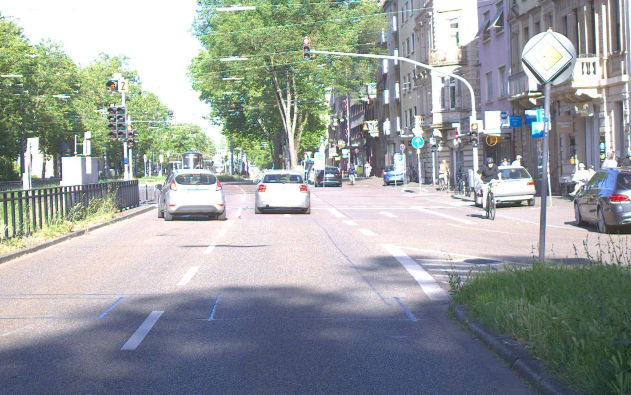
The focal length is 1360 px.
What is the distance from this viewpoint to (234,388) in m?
9.18

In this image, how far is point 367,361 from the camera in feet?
34.4

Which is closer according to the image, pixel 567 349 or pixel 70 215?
pixel 567 349

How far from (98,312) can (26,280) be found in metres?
4.18

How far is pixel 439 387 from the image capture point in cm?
936

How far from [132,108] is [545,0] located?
20.8 m

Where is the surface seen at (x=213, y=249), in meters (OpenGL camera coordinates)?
(-1.80, -0.91, -23.95)

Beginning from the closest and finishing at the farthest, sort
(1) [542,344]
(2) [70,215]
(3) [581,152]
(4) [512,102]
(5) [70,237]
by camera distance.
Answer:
(1) [542,344] < (5) [70,237] < (2) [70,215] < (3) [581,152] < (4) [512,102]

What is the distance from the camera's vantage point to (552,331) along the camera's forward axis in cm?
1003

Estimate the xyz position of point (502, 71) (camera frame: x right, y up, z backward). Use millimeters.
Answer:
(9637, 6418, -69978)

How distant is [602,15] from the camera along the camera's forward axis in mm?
48055

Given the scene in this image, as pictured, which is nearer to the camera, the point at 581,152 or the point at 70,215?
the point at 70,215

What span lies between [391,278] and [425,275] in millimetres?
569

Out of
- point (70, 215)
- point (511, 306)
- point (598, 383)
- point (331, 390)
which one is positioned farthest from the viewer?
point (70, 215)

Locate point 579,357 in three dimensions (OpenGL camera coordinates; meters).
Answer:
(1.72, -1.04, -8.90)

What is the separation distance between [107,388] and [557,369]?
3066 mm

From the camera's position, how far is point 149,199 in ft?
155

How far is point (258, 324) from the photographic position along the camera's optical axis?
41.9 feet

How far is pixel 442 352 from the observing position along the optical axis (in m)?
11.1

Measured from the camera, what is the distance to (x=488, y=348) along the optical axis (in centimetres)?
1133

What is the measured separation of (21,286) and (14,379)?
7.36 m

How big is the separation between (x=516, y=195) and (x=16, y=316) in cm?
3374

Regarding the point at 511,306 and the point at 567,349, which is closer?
the point at 567,349
